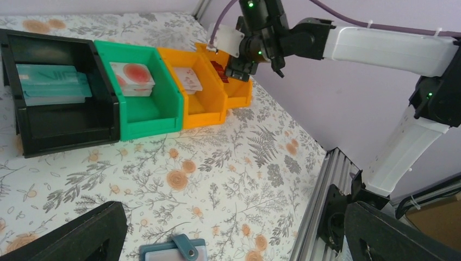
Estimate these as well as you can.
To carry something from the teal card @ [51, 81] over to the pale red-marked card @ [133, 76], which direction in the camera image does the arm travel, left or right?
Right
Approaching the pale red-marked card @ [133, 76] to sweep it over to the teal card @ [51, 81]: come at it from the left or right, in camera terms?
Right
